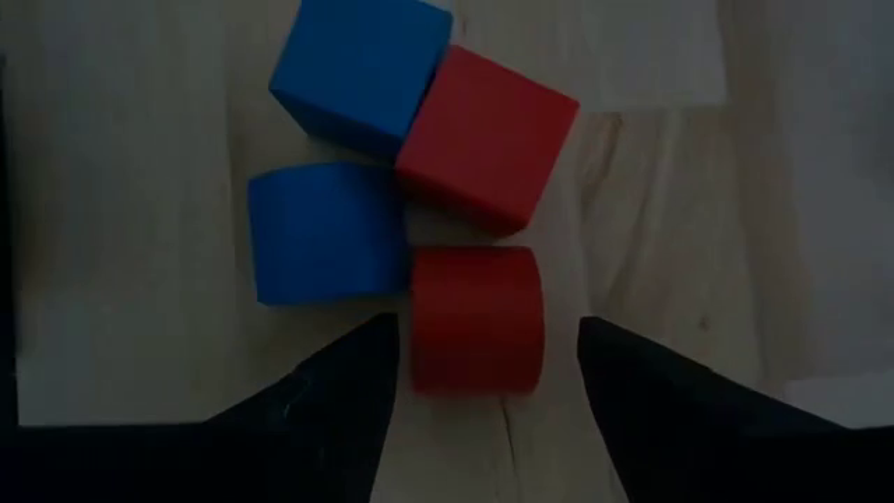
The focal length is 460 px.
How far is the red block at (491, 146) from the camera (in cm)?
9.9
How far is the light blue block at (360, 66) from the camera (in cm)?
10.0
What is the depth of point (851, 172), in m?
0.130
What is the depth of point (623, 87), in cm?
12.9
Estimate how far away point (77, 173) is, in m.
0.123
